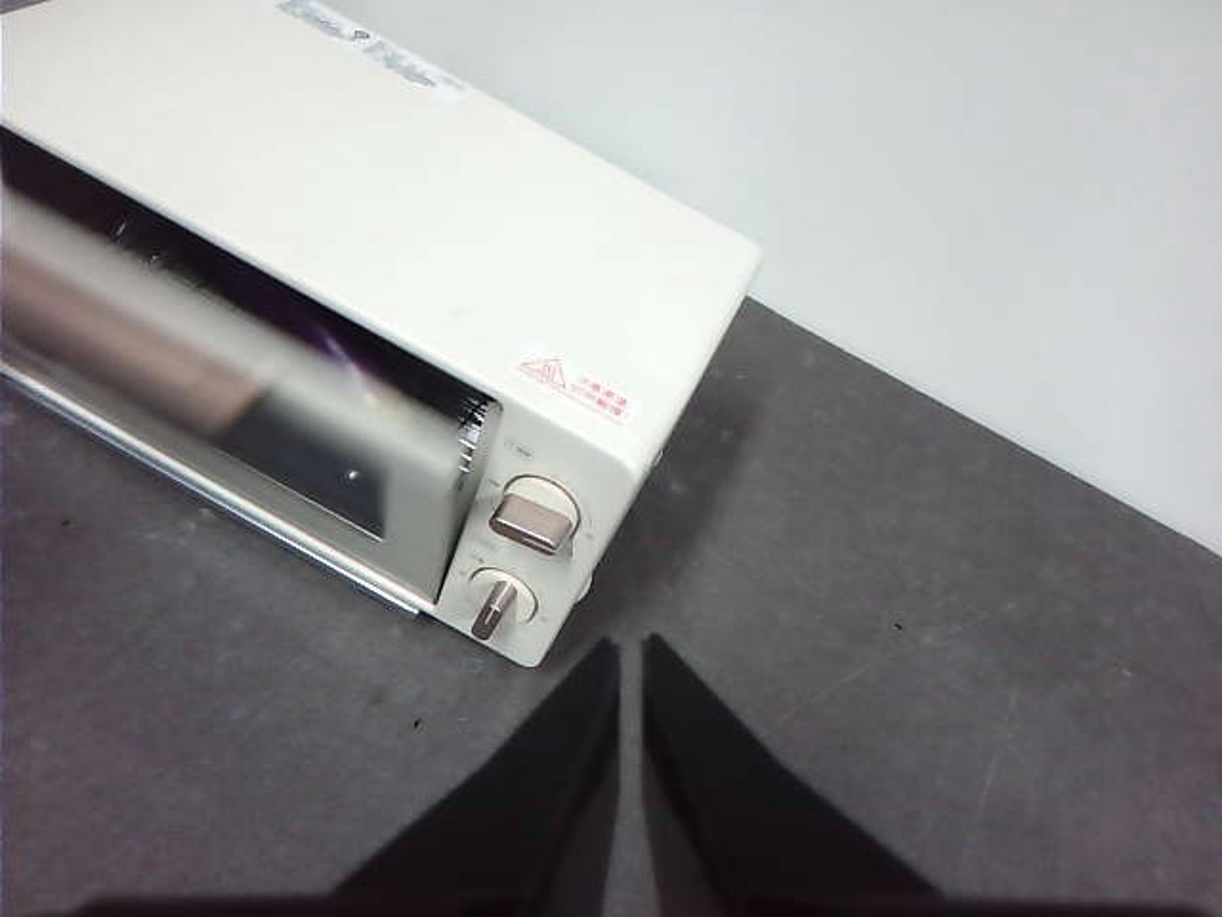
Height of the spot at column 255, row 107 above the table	21 cm
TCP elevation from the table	34 cm
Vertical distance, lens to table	45 cm
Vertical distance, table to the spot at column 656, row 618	0 cm
